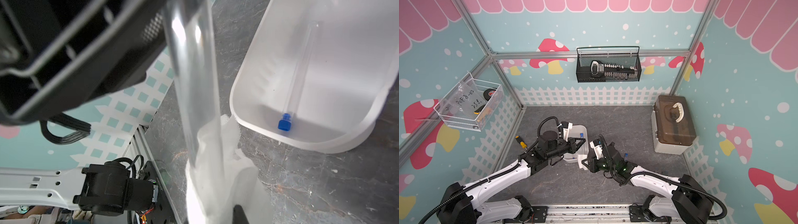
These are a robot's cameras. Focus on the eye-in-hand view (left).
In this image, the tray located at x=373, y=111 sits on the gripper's right.
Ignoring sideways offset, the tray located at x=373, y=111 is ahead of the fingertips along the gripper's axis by 6 centimetres.
